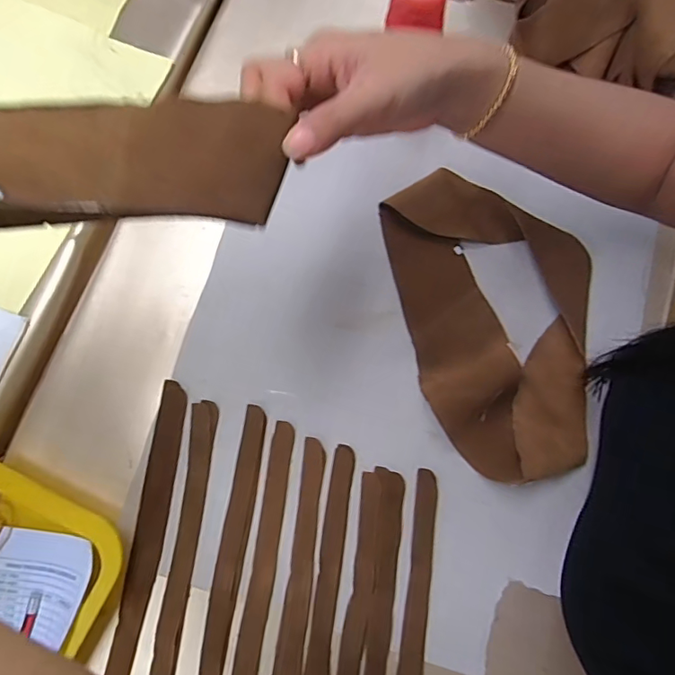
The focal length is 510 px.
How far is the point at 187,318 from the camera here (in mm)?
476

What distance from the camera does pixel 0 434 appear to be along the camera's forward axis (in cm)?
44.3

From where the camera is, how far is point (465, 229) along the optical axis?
48.2 cm

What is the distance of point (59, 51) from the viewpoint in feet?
1.756

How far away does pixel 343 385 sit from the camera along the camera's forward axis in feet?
1.525

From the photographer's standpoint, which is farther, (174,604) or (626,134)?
(174,604)

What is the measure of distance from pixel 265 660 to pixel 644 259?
19.01 inches

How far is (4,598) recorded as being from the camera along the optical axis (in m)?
0.412

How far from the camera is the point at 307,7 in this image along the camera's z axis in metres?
0.558

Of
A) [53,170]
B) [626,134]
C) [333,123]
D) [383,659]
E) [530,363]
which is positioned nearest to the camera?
[53,170]

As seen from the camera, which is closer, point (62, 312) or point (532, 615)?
point (532, 615)

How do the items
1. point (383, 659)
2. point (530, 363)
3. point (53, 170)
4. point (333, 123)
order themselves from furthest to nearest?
point (530, 363) > point (383, 659) > point (333, 123) > point (53, 170)

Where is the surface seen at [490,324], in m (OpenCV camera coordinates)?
(0.139, -0.012, 0.461)

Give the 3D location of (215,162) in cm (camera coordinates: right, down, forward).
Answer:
(-6.3, -9.1, 26.2)

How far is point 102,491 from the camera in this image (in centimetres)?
44.4

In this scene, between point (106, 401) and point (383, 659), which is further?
point (106, 401)

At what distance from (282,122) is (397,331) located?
240mm

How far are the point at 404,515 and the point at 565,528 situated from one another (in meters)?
0.132

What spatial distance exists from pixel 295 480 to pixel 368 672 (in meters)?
0.160

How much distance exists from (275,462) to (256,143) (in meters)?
0.278

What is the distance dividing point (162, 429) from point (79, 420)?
0.254 ft

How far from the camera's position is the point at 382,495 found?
434mm

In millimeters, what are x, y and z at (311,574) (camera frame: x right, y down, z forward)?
(-21, 199, 426)
